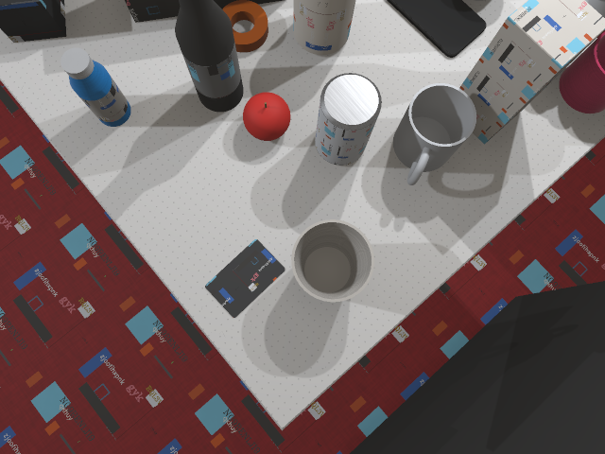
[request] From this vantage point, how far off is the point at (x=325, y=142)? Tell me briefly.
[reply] It's 59.8 cm away.
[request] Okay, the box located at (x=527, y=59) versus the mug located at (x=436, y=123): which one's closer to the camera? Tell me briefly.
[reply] The box.
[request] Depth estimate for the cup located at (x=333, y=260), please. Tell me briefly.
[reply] The depth is 62.3 cm.
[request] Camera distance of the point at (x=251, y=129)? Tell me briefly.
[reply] It's 62.0 cm away.
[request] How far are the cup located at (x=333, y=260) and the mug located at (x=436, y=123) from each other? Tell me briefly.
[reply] I get 22.7 cm.
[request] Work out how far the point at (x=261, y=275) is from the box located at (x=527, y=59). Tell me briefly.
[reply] About 37.2 cm apart.
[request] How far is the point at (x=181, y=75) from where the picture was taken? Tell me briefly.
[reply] Maybe 67.5 cm.
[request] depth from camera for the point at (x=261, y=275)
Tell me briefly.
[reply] Around 62.1 cm.
